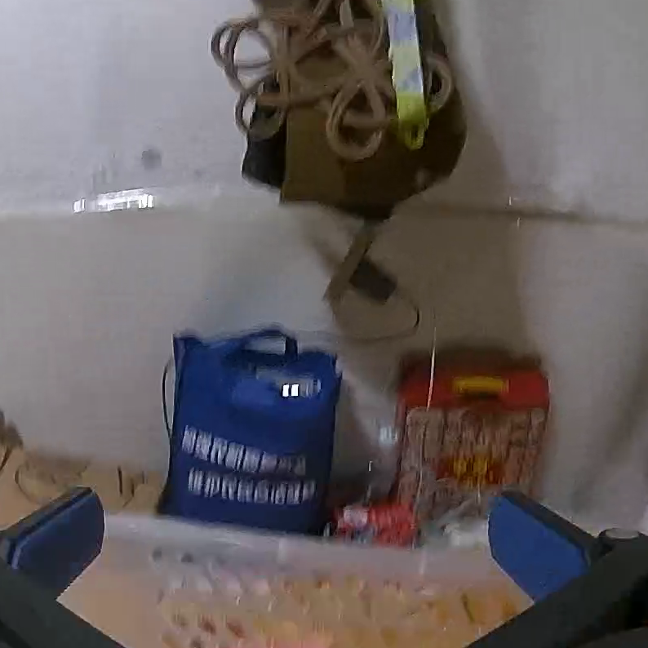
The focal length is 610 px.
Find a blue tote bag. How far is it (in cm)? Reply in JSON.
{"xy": [253, 399], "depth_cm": 89.5}
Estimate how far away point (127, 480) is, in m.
1.056
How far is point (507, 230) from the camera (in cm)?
98.2
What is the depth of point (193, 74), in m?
0.893
